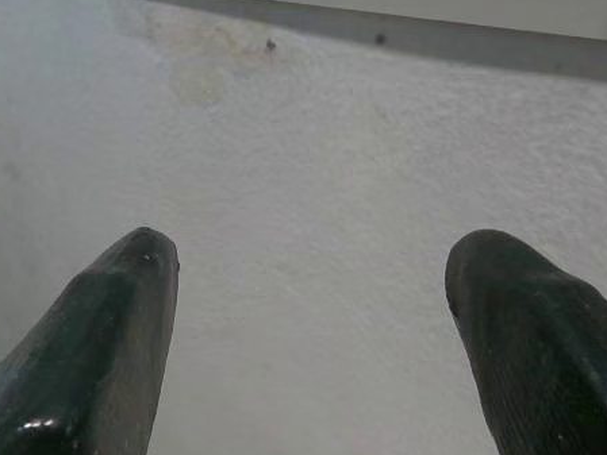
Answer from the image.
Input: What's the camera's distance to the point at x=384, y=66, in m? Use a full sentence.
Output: In this image, the depth of the point at x=384, y=66 is roughly 0.198 meters.
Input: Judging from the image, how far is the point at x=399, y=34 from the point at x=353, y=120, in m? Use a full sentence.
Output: Going straight from the point at x=399, y=34 to the point at x=353, y=120 covers 0.038 meters.
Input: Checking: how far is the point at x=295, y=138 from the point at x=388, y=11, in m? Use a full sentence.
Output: The distance of the point at x=295, y=138 from the point at x=388, y=11 is about 0.069 meters.
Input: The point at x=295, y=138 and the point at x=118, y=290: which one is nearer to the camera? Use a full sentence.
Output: Of the point at x=295, y=138 and the point at x=118, y=290, the one in front from the camera's view is the point at x=118, y=290.
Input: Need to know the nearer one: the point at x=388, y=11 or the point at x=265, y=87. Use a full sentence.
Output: Of the point at x=388, y=11 and the point at x=265, y=87, the camera is closer to the point at x=388, y=11.
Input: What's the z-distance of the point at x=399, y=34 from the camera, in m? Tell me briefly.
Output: The depth of the point at x=399, y=34 is 0.190 meters.
